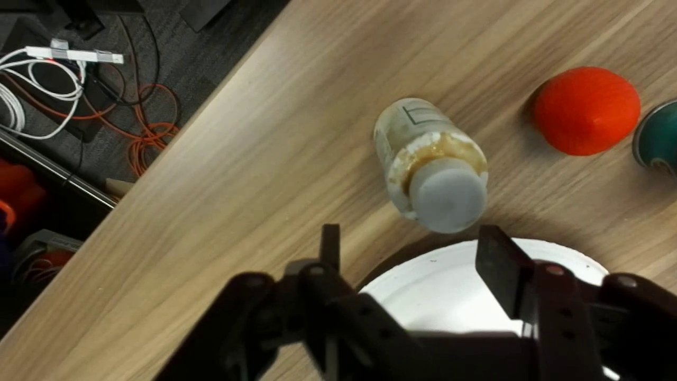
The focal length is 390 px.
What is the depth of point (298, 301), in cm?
11.5
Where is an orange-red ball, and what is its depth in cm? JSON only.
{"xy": [588, 106], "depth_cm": 18.0}
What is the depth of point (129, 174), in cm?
140.8
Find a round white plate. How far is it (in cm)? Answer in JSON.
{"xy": [431, 291], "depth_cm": 27.7}
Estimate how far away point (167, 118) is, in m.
1.323
